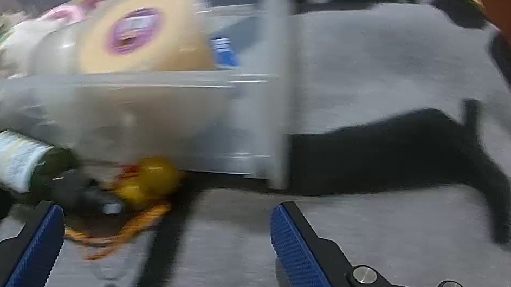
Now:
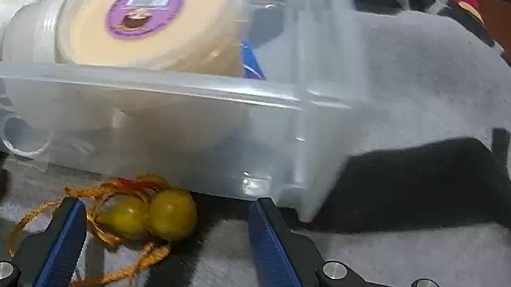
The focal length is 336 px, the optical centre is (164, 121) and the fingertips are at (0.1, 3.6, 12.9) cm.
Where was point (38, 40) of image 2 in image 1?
[60, 59]
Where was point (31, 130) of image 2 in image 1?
[62, 132]
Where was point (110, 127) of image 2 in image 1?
[122, 125]
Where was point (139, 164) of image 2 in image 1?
[147, 152]
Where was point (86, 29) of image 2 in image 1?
[93, 49]
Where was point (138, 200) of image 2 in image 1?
[142, 178]
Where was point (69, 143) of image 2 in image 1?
[91, 140]
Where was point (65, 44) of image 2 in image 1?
[79, 60]
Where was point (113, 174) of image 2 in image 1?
[127, 162]
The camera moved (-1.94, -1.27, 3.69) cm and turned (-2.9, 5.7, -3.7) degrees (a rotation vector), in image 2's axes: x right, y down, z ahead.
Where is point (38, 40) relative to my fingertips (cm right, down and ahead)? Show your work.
Match in image 1: (60, 59)
Lens distortion: too large to triangulate
Estimated depth ≈ 12.3 cm
Right of the camera ≈ -4.9 cm
Down from the camera ≈ -3.2 cm
Offset = (right, down, depth) - fingertips = (-4.9, -3.2, 12.3) - (0.1, 3.6, 12.9) = (-5.0, -6.8, -0.6) cm
Would the fingertips close on that exact spot? no
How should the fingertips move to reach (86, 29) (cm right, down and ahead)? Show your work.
Match in image 1: (93, 49)
Lens distortion: small
With the camera's turn undone = (93, 49) rotated by (2.9, -5.7, 3.7) degrees = (62, 23)
Shift in x = 62 - 86 = -24 px
Pixels from centre = 62 - 164 = -102 px
Depth = (focal length * move right - pixels from centre * move ahead) / shift = (336 * (-1.94) - (-102) * 3.69) / (-24) = (-651.84 - (-376.38)) / (-24) = -275.46 / (-24) = 11.5 cm
Right of the camera ≈ -2.8 cm
Down from the camera ≈ -3.3 cm
Offset = (right, down, depth) - fingertips = (-2.8, -3.3, 11.5) - (0.1, 3.6, 12.9) = (-2.9, -6.9, -1.4) cm
Would the fingertips close on that exact spot? no
